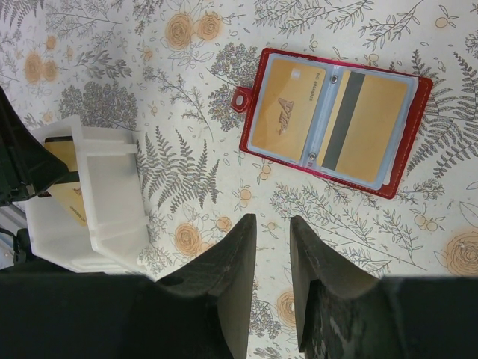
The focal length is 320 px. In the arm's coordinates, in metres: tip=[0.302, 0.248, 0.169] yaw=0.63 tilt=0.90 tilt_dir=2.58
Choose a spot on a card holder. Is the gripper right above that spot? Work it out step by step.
Card holder: pixel (333, 110)
Going straight down, the gripper lands at: (350, 192)
Offset right in the picture ≈ -0.012 m
Offset up in the picture ≈ 0.073 m
Picture right, in the arm's axes = (cos(yaw), sin(yaw)) = (cos(0.63), sin(0.63)) = (0.808, 0.589)
Picture up, in the arm's axes = (-sin(yaw), cos(yaw)) = (-0.589, 0.808)
Move = offset right · picture right + offset up · picture up = -0.012 · (0.808, 0.589) + 0.073 · (-0.589, 0.808) = (-0.053, 0.052) m
Target = tip + move = (0.302, 0.248) + (-0.053, 0.052) = (0.249, 0.300) m
Distance to move = √((-0.053)² + 0.052²) = 0.074 m
Lined up (within 0.02 m)? 0.074 ≥ 0.02, so no
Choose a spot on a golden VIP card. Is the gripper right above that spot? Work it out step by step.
Golden VIP card: pixel (287, 106)
Going straight down, the gripper lands at: (350, 192)
Offset right in the picture ≈ -0.056 m
Offset up in the picture ≈ 0.079 m
Picture right, in the arm's axes = (cos(yaw), sin(yaw)) = (cos(0.63), sin(0.63)) = (0.808, 0.589)
Picture up, in the arm's axes = (-sin(yaw), cos(yaw)) = (-0.589, 0.808)
Move = offset right · picture right + offset up · picture up = -0.056 · (0.808, 0.589) + 0.079 · (-0.589, 0.808) = (-0.092, 0.031) m
Target = tip + move = (0.302, 0.248) + (-0.092, 0.031) = (0.210, 0.279) m
Distance to move = √((-0.092)² + 0.031²) = 0.097 m
Lined up (within 0.02 m)? 0.097 ≥ 0.02, so no
